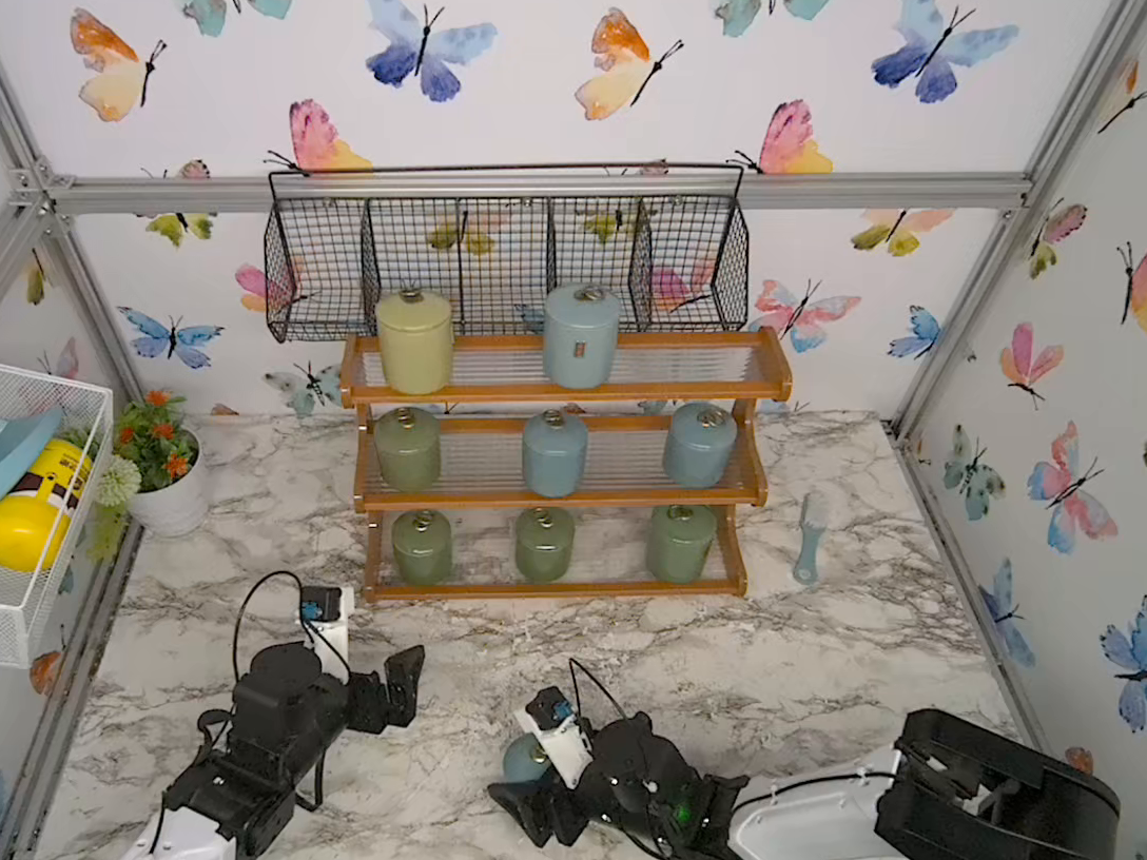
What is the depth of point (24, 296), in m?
0.972
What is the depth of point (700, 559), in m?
1.012
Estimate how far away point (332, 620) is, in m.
0.736
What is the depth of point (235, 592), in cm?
106.1
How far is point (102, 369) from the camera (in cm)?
112.6
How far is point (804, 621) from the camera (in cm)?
102.2
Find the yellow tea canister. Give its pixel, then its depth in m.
(416, 326), 0.809 m
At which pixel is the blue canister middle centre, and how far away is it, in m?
(555, 441), 0.914 m
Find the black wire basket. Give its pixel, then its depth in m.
(671, 242), 0.990 m
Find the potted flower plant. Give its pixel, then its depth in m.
(155, 475), 1.033 m
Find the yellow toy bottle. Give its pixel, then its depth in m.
(30, 524), 0.713 m
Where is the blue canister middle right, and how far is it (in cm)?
(698, 442), 91.6 cm
